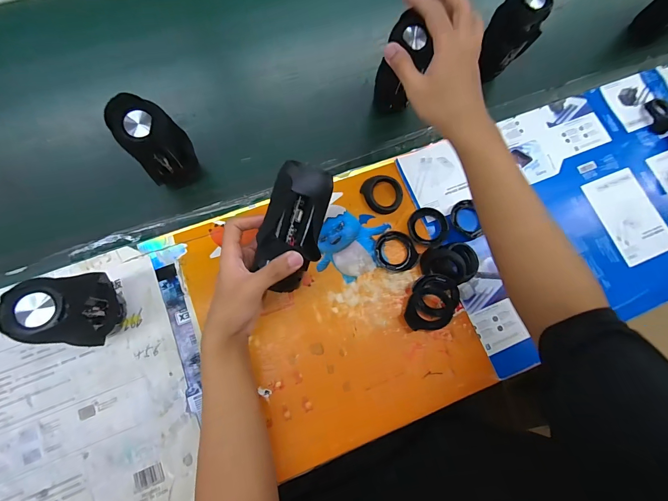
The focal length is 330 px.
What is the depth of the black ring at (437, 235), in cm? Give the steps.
Edges: (407, 227), (448, 227)
Real size ≈ 6.4 cm
Size in pixels = 448 - 407 = 41 px
Distance = focal length · real size / size in pixels = 330 · 6.4 / 41 = 51.5 cm
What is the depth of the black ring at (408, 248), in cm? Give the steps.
Edges: (375, 253), (418, 253)
Real size ≈ 6.6 cm
Size in pixels = 418 - 375 = 43 px
Distance = focal length · real size / size in pixels = 330 · 6.6 / 43 = 50.7 cm
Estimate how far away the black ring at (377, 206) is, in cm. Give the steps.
Edges: (359, 192), (403, 192)
Real size ≈ 6.7 cm
Size in pixels = 403 - 359 = 44 px
Distance = focal length · real size / size in pixels = 330 · 6.7 / 44 = 50.2 cm
